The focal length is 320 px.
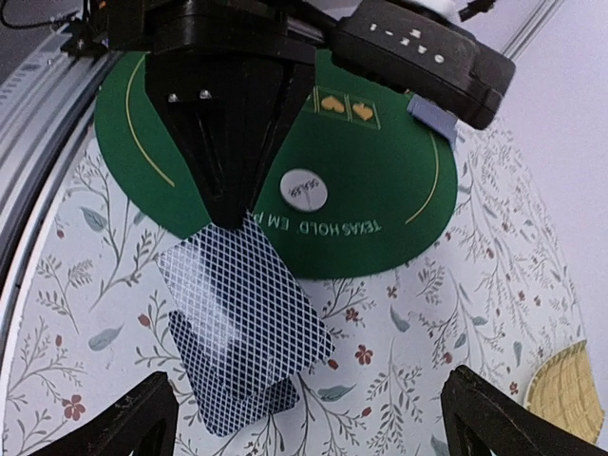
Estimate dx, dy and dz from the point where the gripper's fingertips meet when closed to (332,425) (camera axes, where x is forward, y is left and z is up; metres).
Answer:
(0.120, -0.019, -0.098)

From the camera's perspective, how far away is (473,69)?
0.222 ft

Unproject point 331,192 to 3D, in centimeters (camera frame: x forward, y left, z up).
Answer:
(32.2, -2.5, 3.4)

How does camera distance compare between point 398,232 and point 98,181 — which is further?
point 398,232

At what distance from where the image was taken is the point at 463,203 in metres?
0.396

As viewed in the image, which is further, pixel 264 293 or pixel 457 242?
pixel 457 242

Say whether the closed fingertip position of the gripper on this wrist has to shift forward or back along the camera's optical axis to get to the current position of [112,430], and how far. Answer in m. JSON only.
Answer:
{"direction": "back", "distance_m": 0.035}

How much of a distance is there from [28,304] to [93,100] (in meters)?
0.242

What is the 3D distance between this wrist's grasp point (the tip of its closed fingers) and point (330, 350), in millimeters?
47

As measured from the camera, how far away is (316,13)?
4.17 inches

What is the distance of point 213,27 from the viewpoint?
0.256ft

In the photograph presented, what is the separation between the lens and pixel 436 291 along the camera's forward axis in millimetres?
308

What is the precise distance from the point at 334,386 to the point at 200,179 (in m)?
0.184

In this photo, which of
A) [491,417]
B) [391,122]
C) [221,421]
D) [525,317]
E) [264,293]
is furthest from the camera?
[391,122]

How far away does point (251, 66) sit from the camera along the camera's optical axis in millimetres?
98

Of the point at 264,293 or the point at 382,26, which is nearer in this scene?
the point at 382,26

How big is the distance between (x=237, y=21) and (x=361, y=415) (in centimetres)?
26.2

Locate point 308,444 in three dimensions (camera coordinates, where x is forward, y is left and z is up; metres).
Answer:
(0.201, -0.002, -0.159)

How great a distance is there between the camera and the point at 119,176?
0.254 meters

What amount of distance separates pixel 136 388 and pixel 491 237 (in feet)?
1.403

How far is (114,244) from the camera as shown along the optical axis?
22.7 centimetres

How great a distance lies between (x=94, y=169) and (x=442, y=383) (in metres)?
0.375

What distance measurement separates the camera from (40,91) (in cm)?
26.6

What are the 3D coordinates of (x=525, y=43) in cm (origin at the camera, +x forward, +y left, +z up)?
(53.5, -49.9, 41.4)

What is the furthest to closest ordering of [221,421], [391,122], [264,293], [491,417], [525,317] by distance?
[391,122] > [525,317] > [221,421] > [264,293] > [491,417]

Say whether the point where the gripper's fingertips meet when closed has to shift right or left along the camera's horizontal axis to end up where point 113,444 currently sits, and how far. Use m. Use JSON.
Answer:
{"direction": "left", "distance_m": 0.049}

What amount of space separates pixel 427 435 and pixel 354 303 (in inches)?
5.49
